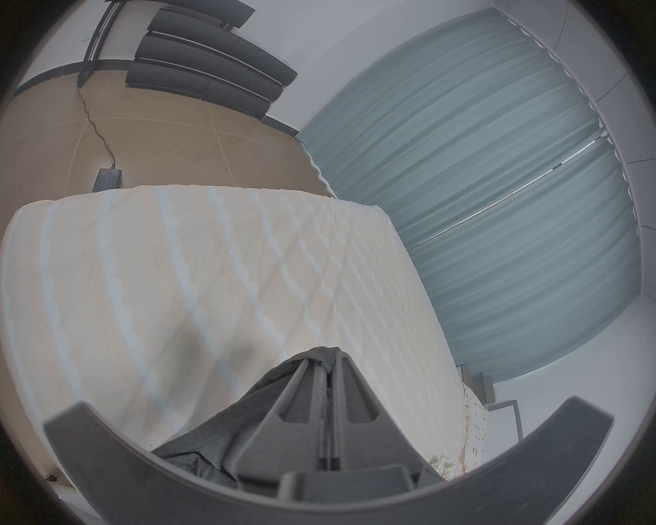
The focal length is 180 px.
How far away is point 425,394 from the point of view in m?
0.492

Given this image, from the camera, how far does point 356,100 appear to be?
4.423 ft

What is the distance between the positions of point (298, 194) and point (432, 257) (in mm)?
1296

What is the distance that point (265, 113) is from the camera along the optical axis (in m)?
1.385

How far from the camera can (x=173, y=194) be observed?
18.6 centimetres

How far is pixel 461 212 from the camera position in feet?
3.759

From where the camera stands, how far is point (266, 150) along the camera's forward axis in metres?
1.290

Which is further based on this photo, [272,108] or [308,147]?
[308,147]

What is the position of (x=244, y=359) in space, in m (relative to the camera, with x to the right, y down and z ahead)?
(-0.099, 0.116, 0.185)

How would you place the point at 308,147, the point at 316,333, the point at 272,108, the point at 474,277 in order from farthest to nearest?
the point at 308,147
the point at 272,108
the point at 474,277
the point at 316,333

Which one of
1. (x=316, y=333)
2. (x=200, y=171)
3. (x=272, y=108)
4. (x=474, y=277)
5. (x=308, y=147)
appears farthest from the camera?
(x=308, y=147)

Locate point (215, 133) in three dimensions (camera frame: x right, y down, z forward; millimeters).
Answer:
(-751, -860, 899)

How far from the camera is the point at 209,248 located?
8.16 inches

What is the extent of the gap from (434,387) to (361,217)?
2.594 feet

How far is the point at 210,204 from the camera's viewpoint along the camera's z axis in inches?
8.90

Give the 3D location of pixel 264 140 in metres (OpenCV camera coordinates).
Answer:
(-0.559, -1.079, 1.328)

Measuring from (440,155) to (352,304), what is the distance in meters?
1.463

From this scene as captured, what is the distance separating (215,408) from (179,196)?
265 mm

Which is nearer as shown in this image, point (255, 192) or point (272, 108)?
point (255, 192)

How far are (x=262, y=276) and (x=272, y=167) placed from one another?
1.280 meters

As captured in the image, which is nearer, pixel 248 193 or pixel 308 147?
pixel 248 193

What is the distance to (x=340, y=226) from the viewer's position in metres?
0.524

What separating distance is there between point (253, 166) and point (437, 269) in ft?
5.247
